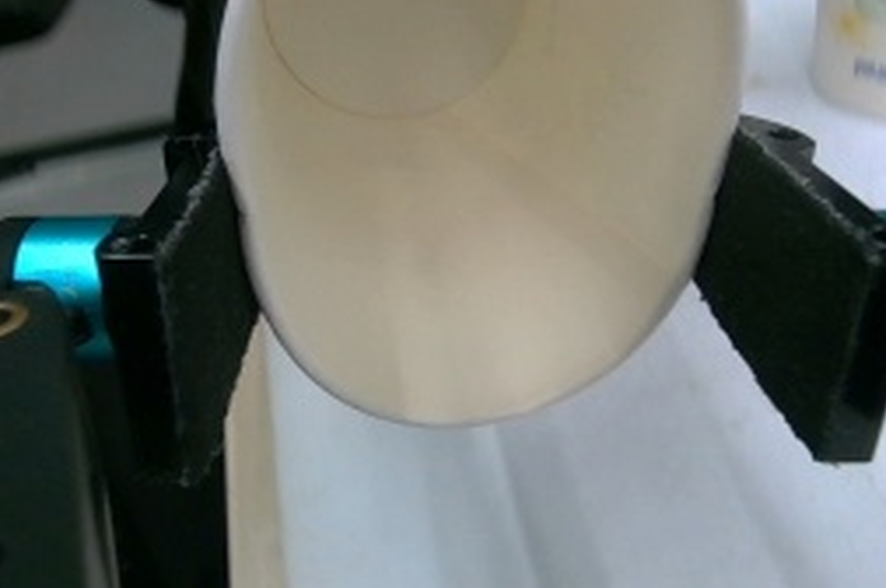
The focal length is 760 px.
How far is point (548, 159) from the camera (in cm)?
13.0
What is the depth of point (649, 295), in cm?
10.8
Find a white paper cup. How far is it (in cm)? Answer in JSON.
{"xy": [485, 43], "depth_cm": 14.4}
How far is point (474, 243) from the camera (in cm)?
12.5
